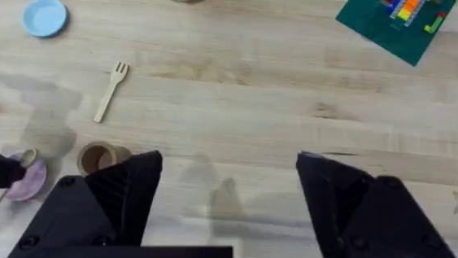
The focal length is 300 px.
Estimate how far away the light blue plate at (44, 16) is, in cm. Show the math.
True size: about 8.3 cm
Edge pixels: (23, 18), (68, 18)
Size in the image = 68 - 23 = 45 px
Distance from the camera = focal length * true size / size in the image = 300 * 8.3 / 45 = 55.3 cm
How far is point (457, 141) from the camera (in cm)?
48.3
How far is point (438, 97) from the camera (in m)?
0.50
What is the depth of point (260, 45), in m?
0.52
